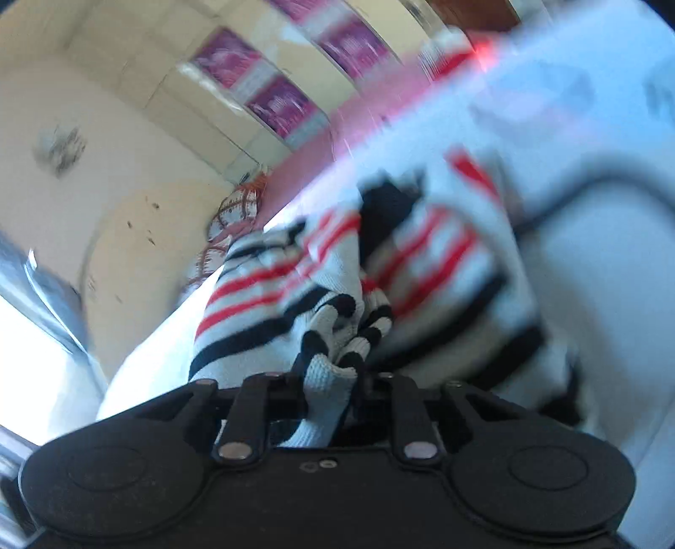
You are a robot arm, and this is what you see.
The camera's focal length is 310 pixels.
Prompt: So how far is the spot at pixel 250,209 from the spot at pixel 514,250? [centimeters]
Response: They're about 175.3 cm apart.

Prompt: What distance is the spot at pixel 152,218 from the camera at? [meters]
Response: The spot at pixel 152,218 sits about 1.636 m away.

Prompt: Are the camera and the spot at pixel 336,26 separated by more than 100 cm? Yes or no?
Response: yes

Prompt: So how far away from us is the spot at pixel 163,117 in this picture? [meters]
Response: 2.116 m from the camera.

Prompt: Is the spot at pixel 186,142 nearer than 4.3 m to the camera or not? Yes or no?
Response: yes

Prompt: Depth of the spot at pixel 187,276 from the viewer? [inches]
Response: Somewhere near 54.7 in.

